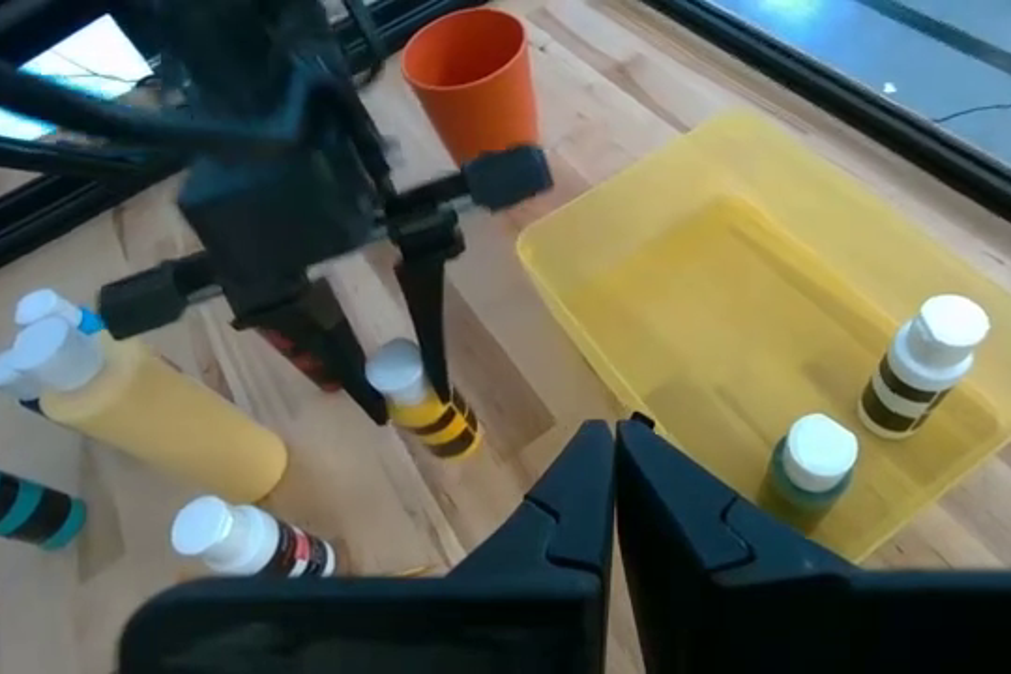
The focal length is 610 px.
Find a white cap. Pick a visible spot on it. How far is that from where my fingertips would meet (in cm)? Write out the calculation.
Where the fingertips would meet: pixel (622, 442), depth: about 10.9 cm
White cap: pixel (819, 442), depth: about 24.5 cm
Forward = object depth - fingertip depth = 24.5 - 10.9 = 13.6 cm
Right of the fingertips: about 9.3 cm
Down from the fingertips: about 2.4 cm
Total distance = sqrt(forward^2 + right^2 + down^2) = sqrt(13.6^2 + 9.3^2 + 2.4^2) = 16.6 cm
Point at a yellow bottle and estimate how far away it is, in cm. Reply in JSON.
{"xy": [120, 395], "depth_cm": 27.9}
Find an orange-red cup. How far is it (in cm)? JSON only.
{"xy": [465, 58], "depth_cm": 43.5}
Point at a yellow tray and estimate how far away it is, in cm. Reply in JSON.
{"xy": [731, 272], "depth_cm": 41.6}
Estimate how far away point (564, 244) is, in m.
0.40
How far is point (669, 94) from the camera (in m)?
0.52
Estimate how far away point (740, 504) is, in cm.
7.1
